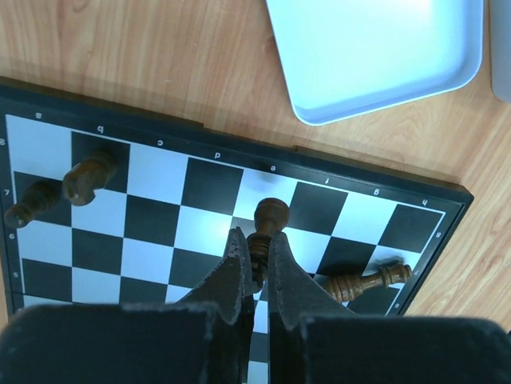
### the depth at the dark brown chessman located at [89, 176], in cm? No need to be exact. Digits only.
17

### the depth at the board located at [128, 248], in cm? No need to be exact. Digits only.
22

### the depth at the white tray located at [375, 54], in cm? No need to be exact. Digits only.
18

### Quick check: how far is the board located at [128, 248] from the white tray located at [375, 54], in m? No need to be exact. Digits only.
0.18

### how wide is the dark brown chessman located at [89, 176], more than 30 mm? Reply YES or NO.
NO

